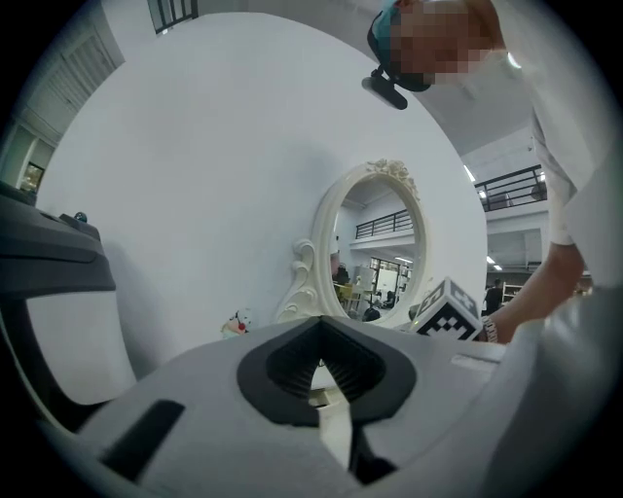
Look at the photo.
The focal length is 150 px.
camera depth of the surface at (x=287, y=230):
43.5 cm
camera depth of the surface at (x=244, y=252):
39.3 cm
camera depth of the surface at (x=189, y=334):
31.7 cm
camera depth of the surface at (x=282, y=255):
42.7 cm
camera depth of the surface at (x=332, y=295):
41.6 cm
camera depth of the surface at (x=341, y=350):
7.8 cm
